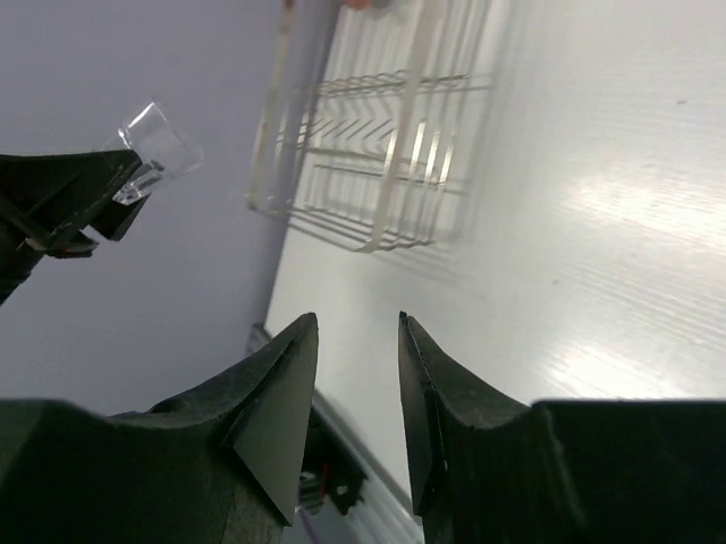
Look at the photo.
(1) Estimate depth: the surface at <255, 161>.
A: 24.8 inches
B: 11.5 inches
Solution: A: 24.8 inches
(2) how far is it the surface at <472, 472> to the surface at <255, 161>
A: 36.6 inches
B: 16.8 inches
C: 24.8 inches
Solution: C: 24.8 inches
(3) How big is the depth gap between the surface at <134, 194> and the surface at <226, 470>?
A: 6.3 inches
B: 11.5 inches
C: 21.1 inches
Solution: B: 11.5 inches
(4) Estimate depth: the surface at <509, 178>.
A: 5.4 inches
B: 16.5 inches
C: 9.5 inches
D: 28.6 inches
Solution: B: 16.5 inches
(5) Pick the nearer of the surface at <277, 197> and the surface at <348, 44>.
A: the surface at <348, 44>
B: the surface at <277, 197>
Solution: A: the surface at <348, 44>
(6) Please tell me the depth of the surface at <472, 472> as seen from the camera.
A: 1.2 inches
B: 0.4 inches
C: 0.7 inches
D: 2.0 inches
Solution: D: 2.0 inches
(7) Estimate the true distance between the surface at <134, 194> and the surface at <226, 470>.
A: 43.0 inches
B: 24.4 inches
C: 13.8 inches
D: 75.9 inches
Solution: C: 13.8 inches
